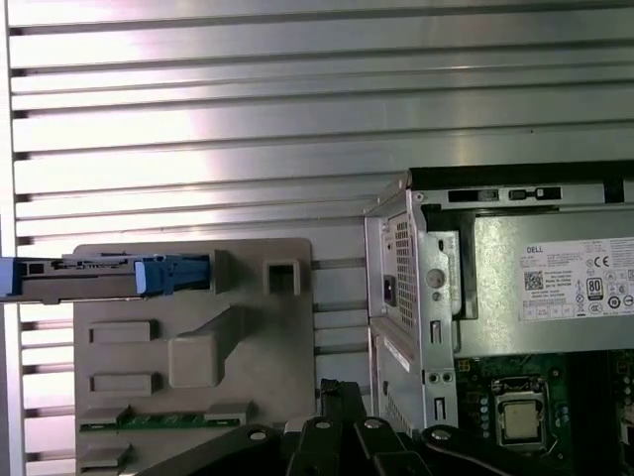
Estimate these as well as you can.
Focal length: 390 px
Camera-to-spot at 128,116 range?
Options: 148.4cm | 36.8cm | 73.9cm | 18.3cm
36.8cm

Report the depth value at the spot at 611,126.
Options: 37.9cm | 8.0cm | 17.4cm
37.9cm

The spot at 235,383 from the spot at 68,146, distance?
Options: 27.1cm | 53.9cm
27.1cm

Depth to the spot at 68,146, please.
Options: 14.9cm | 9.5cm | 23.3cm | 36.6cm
36.6cm

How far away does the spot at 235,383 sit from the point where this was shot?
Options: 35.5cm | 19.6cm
35.5cm

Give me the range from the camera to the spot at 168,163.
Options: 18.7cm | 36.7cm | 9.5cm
36.7cm

